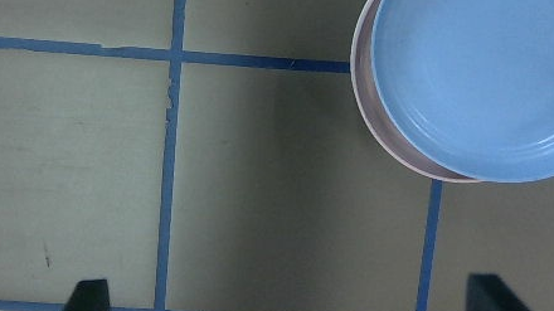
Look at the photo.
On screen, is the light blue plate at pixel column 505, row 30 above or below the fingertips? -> above
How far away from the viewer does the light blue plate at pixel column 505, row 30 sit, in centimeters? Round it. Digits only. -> 46
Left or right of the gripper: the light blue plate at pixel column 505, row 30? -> right
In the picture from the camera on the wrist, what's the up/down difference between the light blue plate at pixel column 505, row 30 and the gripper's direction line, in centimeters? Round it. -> up: 6
